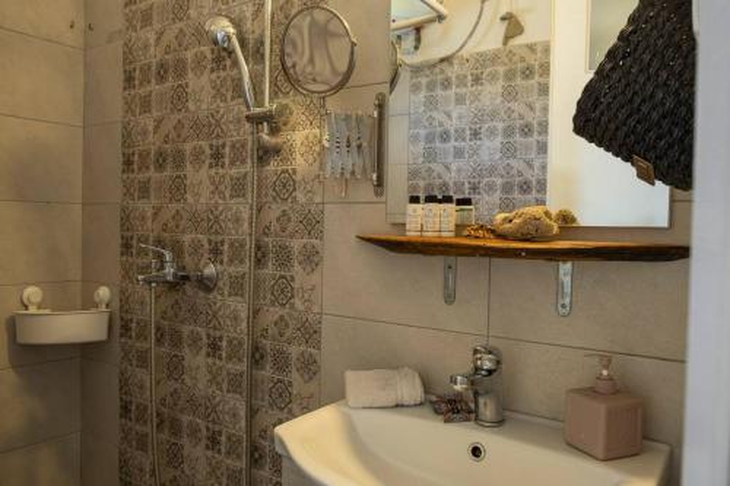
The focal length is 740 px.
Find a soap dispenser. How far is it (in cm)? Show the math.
Location: (603, 418)
Opposite edges: (587, 355), (615, 457)
Span in pixels = √((615 - 587)² + (457 - 355)²) = 106 px
Real span ≈ 15.3 cm
Distance = focal length × real span / span in pixels = 740 × 15.3 / 106 = 106.8 cm
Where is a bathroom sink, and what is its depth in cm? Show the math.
Location: (447, 453)
Opposite edges: (278, 441), (666, 467)
Span in pixels = √((666 - 278)² + (467 - 441)²) = 389 px
Real span ≈ 62.1 cm
Distance = focal length × real span / span in pixels = 740 × 62.1 / 389 = 118.1 cm
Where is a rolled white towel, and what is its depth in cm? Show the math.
Location: (383, 388)
Opposite edges: (345, 388), (422, 387)
Span in pixels = √((422 - 345)² + (388 - 387)²) = 77 px
Real span ≈ 13.4 cm
Distance = focal length × real span / span in pixels = 740 × 13.4 / 77 = 128.8 cm
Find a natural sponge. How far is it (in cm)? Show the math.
Location: (529, 224)
Opposite edges: (492, 226), (575, 221)
Span in pixels = √((575 - 492)² + (226 - 221)²) = 83 px
Real span ≈ 13.0 cm
Distance = focal length × real span / span in pixels = 740 × 13.0 / 83 = 115.9 cm
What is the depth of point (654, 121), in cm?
87.0
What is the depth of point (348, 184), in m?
1.446
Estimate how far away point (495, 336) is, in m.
1.266
